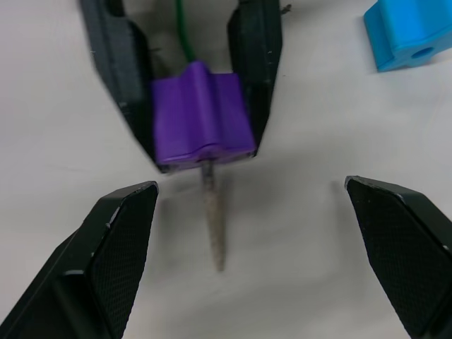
Question: i need the depth for the blue block at (408, 31)
(A) 69 mm
(B) 103 mm
Answer: B

Question: i need the depth for the purple block at (201, 123)
(A) 44 mm
(B) 82 mm
Answer: B

Question: Would you mind estimating how wide the purple block at (201, 123) is?
(A) 30 mm
(B) 18 mm
(C) 49 mm
Answer: A

